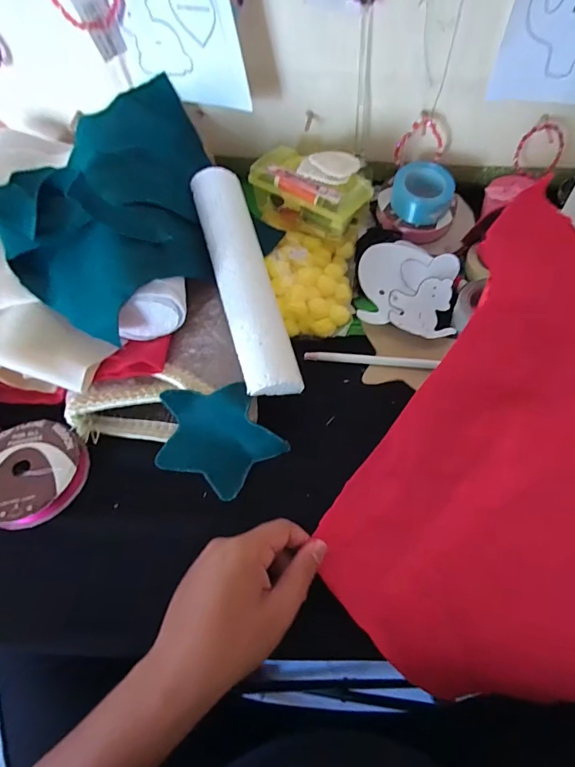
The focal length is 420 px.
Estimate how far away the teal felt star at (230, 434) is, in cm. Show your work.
Opposite edges: (158, 451), (288, 450)
Physical span: about 11.8 cm
Span in pixels = sqrt((288 - 158)^2 + (451 - 450)^2) = 130 px
Distance = focal length * physical span / span in pixels = 420 * 11.8 / 130 = 38.1 cm
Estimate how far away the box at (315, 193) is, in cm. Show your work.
Opposite edges: (251, 192), (372, 192)
Physical span: about 13.8 cm
Span in pixels = 372 - 251 = 121 px
Distance = focal length * physical span / span in pixels = 420 * 13.8 / 121 = 47.9 cm
